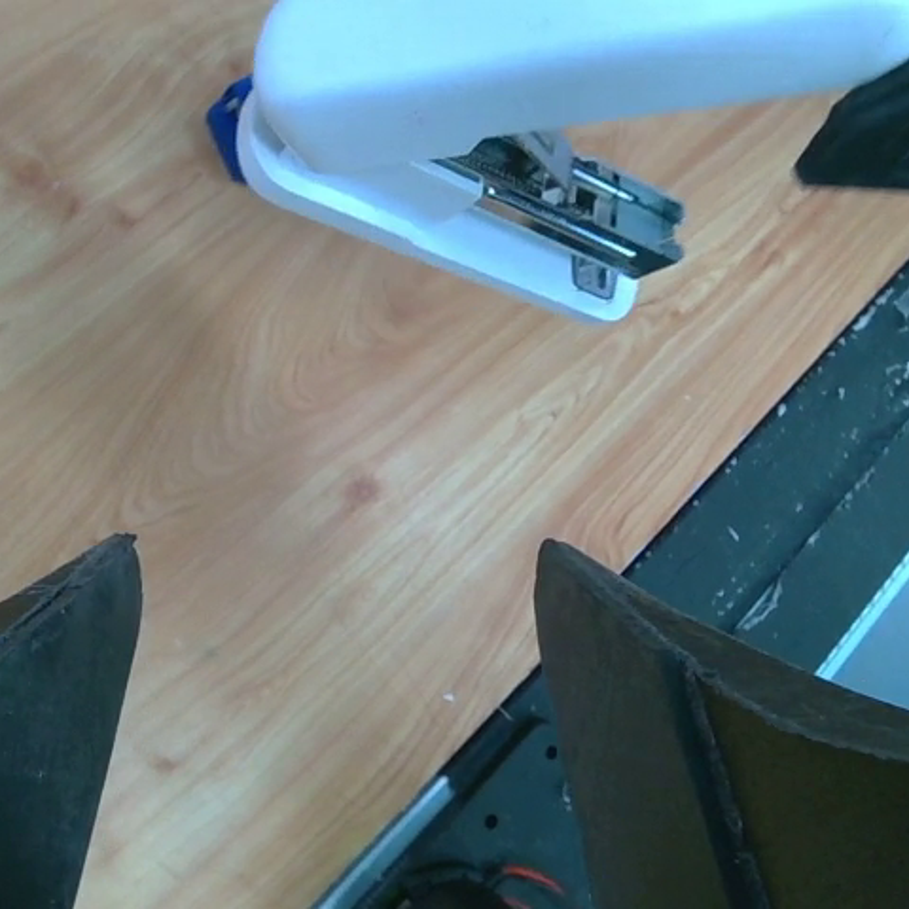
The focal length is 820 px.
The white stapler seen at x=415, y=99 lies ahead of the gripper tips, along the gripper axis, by 4.5 cm.
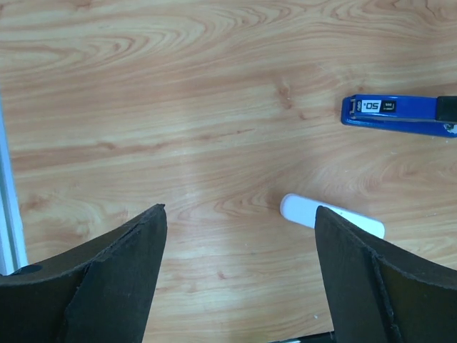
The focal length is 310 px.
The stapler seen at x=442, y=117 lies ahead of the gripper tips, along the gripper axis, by 16.2 cm.
